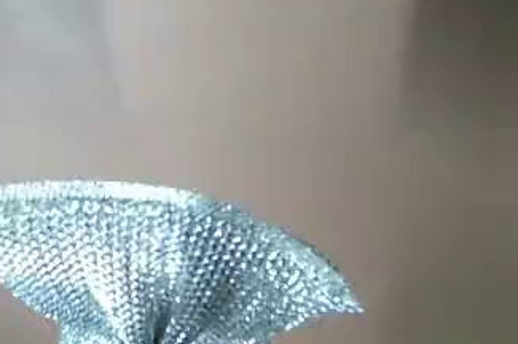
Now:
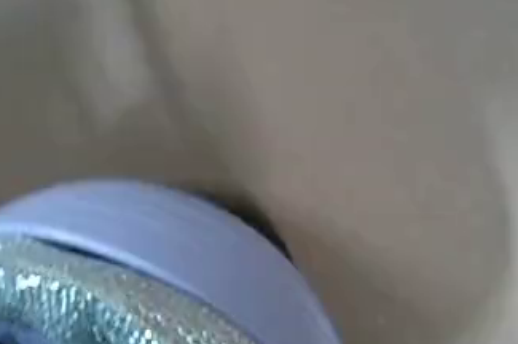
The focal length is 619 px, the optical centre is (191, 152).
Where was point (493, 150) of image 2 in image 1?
out of view
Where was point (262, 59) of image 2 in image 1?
out of view
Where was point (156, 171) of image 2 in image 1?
out of view
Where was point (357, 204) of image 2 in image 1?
out of view
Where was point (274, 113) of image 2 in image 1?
out of view
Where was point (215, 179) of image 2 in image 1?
out of view
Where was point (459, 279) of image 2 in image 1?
out of view
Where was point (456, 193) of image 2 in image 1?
out of view
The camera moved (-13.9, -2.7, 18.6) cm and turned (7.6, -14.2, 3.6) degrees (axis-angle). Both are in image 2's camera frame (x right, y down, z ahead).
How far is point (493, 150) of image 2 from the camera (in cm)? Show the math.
Match in image 1: out of view, so can't triangulate
Depth ≈ 15.2 cm
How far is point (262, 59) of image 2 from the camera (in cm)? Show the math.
Match in image 1: out of view, so can't triangulate
Depth ≈ 16.5 cm
